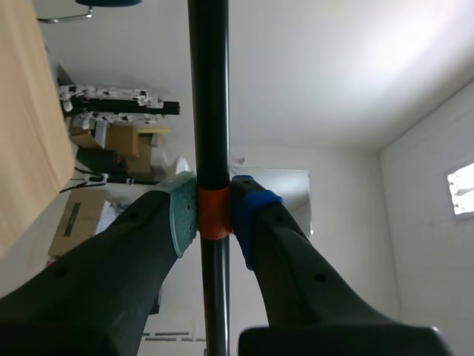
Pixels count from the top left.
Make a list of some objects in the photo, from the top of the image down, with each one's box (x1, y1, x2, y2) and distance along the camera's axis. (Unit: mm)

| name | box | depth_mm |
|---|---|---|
| cardboard box | [105, 126, 139, 159] | 2308 |
| cardboard box | [70, 128, 101, 148] | 2057 |
| cardboard box | [126, 136, 154, 180] | 2477 |
| cardboard box | [49, 188, 116, 257] | 1992 |

